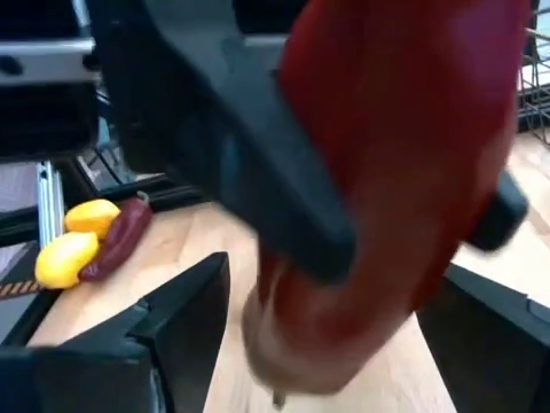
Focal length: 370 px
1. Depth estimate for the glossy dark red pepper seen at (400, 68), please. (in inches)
1.8 inches
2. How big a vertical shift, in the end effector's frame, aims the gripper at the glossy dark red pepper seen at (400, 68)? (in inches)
up 2.2 inches
